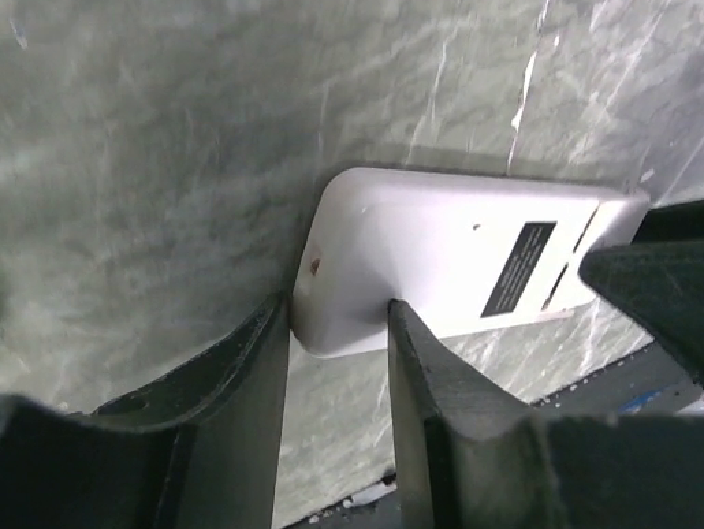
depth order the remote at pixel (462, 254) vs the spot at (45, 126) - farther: the remote at pixel (462, 254)
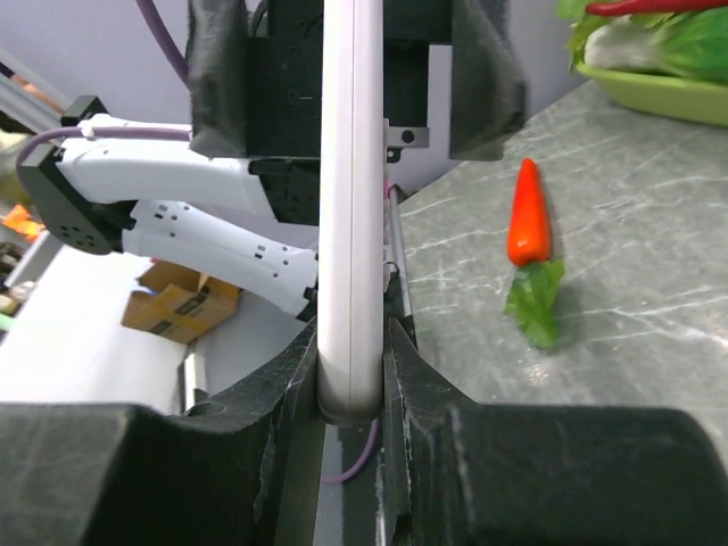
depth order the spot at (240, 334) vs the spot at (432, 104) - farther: the spot at (240, 334)
